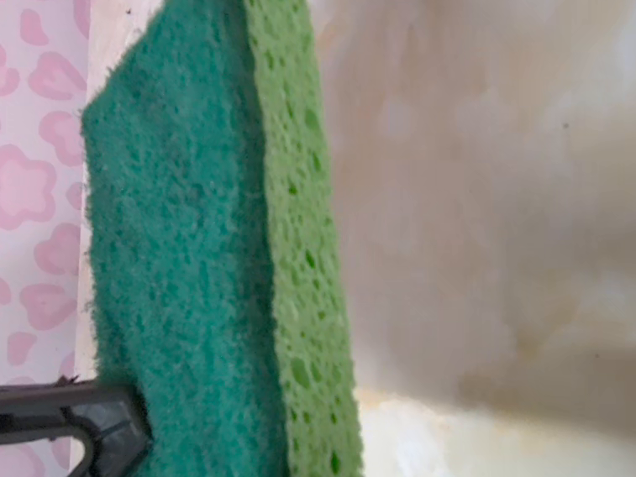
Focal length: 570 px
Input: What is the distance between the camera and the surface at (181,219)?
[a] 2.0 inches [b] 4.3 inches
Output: [b] 4.3 inches
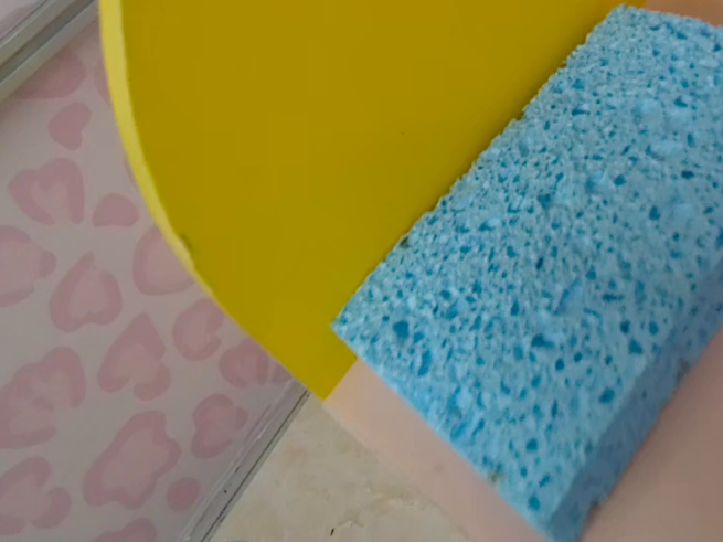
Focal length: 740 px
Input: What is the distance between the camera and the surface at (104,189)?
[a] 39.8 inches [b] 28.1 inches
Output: [b] 28.1 inches
